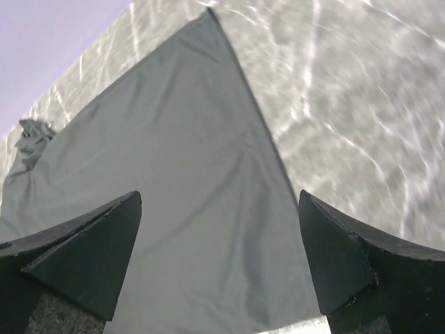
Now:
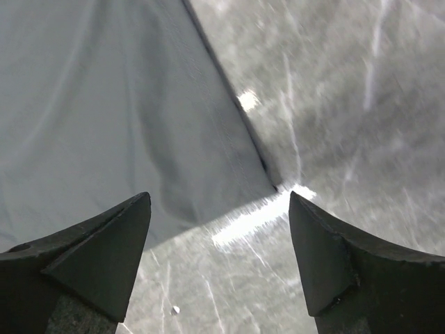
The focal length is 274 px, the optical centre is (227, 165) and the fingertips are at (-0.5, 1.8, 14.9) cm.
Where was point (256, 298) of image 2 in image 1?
out of view
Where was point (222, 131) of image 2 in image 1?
[300, 261]
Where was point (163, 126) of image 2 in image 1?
[259, 251]
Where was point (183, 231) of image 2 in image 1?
[256, 332]
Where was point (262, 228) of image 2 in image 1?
out of view
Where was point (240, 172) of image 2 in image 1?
[311, 292]
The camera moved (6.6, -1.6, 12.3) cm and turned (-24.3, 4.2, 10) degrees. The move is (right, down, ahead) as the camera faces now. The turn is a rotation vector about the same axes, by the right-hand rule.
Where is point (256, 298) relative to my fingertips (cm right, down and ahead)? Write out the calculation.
Match in image 1: out of view, so can't triangulate
Depth ≈ 22.3 cm
Right of the camera = (x − centre x) × depth ÷ focal length = (256 − 227) × 22.3 ÷ 274 = 2.4 cm
Down from the camera = (y − centre y) × depth ÷ focal length = (298 − 165) × 22.3 ÷ 274 = 10.8 cm
From the fingertips = (right, down, depth) − fingertips = (2.4, 10.8, 22.3) − (-0.5, 1.8, 14.9) = (2.9, 9.0, 7.4) cm
Between the fingers? no
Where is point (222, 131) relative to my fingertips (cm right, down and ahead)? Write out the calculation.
Match in image 1: (300, 261)
Lens distortion: small
Corrected for the turn = (300, 261) rotated by (24.3, -4.2, -10) degrees = (281, 130)
Parallax in x = 281 − 222 = 59 px
Pixels from centre = 281 − 227 = 54 px
Depth = (focal length × move right − pixels from centre × move ahead) ÷ parallax = (274 × 6.6 − 54 × 12.3) ÷ 59 = (1808.4 − 664.2) ÷ 59 = 1144.2 ÷ 59 = 19.4 cm
Right of the camera = (x − centre x) × depth ÷ focal length = (222 − 227) × 19.4 ÷ 274 = -0.4 cm
Down from the camera = (y − centre y) × depth ÷ focal length = (131 − 165) × 19.4 ÷ 274 = -2.4 cm
From the fingertips = (right, down, depth) − fingertips = (-0.4, -2.4, 19.4) − (-0.5, 1.8, 14.9) = (0.1, -4.2, 4.5) cm
Between the fingers? no
